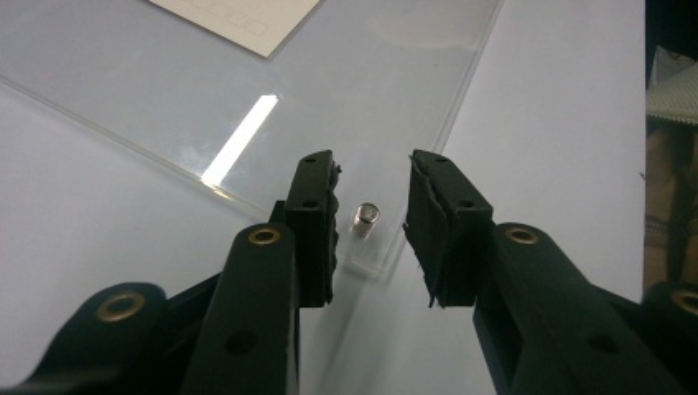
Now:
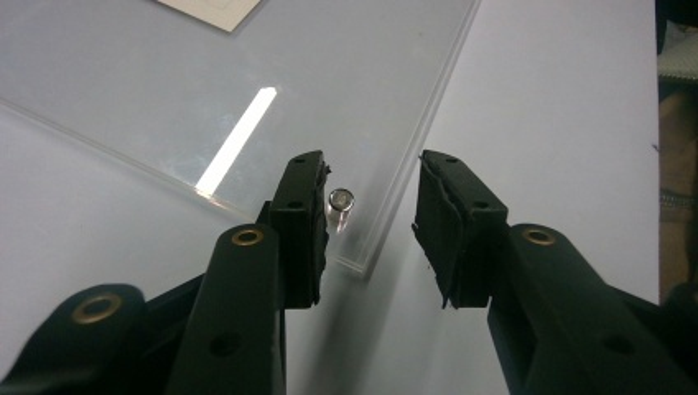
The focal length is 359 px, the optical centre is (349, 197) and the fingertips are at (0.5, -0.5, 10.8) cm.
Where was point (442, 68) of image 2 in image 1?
[453, 97]
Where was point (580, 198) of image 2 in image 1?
[575, 217]
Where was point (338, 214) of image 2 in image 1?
[366, 226]
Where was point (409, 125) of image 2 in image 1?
[423, 145]
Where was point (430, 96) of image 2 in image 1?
[442, 121]
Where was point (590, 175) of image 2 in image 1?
[584, 197]
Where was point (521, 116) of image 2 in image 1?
[524, 142]
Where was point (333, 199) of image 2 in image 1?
[361, 212]
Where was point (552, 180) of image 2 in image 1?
[551, 200]
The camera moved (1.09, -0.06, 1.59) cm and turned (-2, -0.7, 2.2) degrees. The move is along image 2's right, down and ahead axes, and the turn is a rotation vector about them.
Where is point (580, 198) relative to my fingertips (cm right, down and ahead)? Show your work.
Same point in image 1: (575, 217)
Lens distortion: small
With the camera's turn undone = (575, 217) rotated by (2, 0.7, -2.2) degrees = (581, 196)
Parallax in y = 196 − 198 = -2 px, too small to triangulate
Estimated depth ≈ 13.6 cm
Right of the camera ≈ 8.9 cm
Down from the camera ≈ 0.0 cm
Offset = (right, down, depth) − fingertips = (8.9, 0.0, 13.6) − (0.5, -0.5, 10.8) = (8.4, 0.5, 2.8) cm
Between the fingers? no
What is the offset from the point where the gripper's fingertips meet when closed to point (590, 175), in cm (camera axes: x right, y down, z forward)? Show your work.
Same point in image 1: (584, 197)
Lens distortion: small
With the camera's turn undone = (584, 197) rotated by (2, 0.7, -2.2) degrees = (590, 175)
Parallax in x = 590 − 590 = 0 px, too small to triangulate
Estimated depth ≈ 14.2 cm
Right of the camera = (x − centre x) × depth ÷ focal length = (590 − 349) × 14.2 ÷ 359 = 9.5 cm
Down from the camera = (y − centre y) × depth ÷ focal length = (175 − 197) × 14.2 ÷ 359 = -0.9 cm
Offset = (right, down, depth) − fingertips = (9.5, -0.9, 14.2) − (0.5, -0.5, 10.8) = (9.0, -0.4, 3.4) cm
Between the fingers? no
